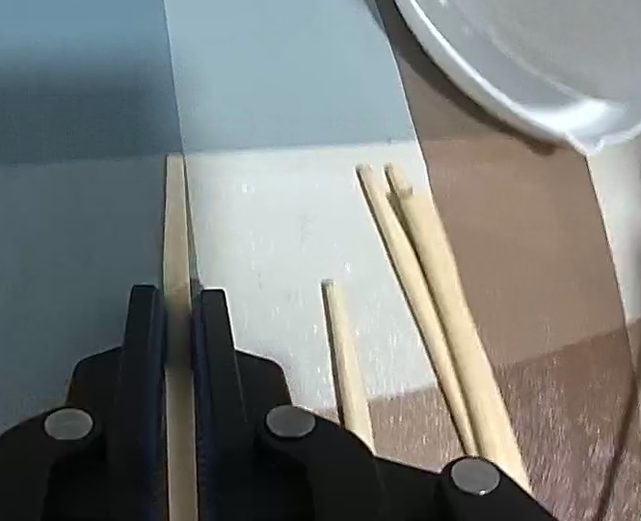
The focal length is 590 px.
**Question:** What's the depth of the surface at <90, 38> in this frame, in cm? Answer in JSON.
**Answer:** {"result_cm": 13.1}

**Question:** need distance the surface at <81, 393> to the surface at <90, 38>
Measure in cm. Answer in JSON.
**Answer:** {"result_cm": 9.0}

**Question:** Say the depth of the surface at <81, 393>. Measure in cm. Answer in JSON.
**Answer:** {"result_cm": 8.8}

